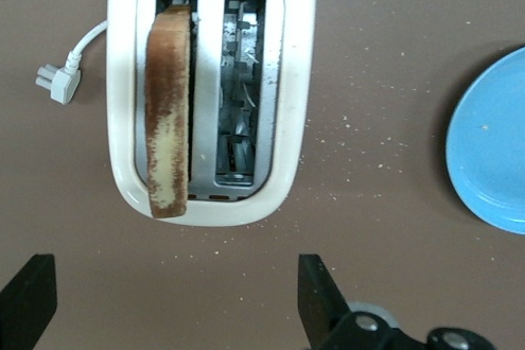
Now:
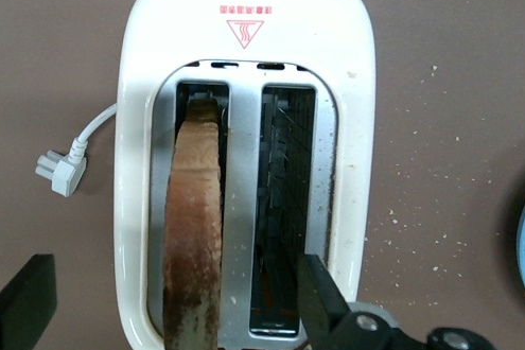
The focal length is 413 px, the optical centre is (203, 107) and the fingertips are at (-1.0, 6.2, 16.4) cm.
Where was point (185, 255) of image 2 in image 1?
[159, 79]
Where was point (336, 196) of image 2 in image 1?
[283, 71]
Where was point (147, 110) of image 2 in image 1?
[132, 2]
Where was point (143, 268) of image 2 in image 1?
[131, 132]
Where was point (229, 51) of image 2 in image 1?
out of view
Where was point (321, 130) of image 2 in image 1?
[272, 19]
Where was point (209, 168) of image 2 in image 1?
[179, 30]
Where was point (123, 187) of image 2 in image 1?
[114, 65]
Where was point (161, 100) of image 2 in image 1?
out of view
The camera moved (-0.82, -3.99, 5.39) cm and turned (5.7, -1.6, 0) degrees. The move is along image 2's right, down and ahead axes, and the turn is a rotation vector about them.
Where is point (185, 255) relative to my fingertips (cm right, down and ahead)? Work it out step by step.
Same point in image 1: (159, 79)
Lens distortion: small
Corrected for the turn = (159, 79) rotated by (-5.7, 1.6, 0) degrees = (171, 120)
Shift in y = 120 - 255 = -135 px
Pixels from centre = 120 - 107 = 13 px
Depth = (focal length * move down - pixels from centre * move ahead) / shift = (413 * (-3.99) - 13 * 5.39) / (-135) = (-1647.87 - 70.07) / (-135) = -1717.94 / (-135) = 12.7 cm
Right of the camera = (x - centre x) * depth / focal length = (185 - 203) * 12.7 / 413 = -0.6 cm
Down from the camera = (y - centre y) * depth / focal length = (255 - 107) * 12.7 / 413 = 4.6 cm
Offset = (right, down, depth) - fingertips = (-0.6, 4.6, 12.7) - (-1.0, 6.2, 16.4) = (0.4, -1.6, -3.7) cm
Between the fingers? no
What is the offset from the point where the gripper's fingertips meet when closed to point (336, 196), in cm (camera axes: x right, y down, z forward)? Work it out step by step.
Same point in image 1: (283, 71)
Lens distortion: small
Corrected for the turn = (283, 71) rotated by (-5.7, 1.6, 0) degrees = (295, 112)
Shift in y = 112 - 196 = -84 px
Pixels from centre = 112 - 107 = 5 px
Depth = (focal length * move down - pixels from centre * move ahead) / shift = (413 * (-3.99) - 5 * 5.39) / (-84) = (-1647.87 - 26.95) / (-84) = -1674.82 / (-84) = 19.9 cm
Right of the camera = (x - centre x) * depth / focal length = (336 - 203) * 19.9 / 413 = 6.4 cm
Down from the camera = (y - centre y) * depth / focal length = (196 - 107) * 19.9 / 413 = 4.3 cm
Offset = (right, down, depth) - fingertips = (6.4, 4.3, 19.9) - (-1.0, 6.2, 16.4) = (7.4, -1.9, 3.5) cm
Between the fingers? no
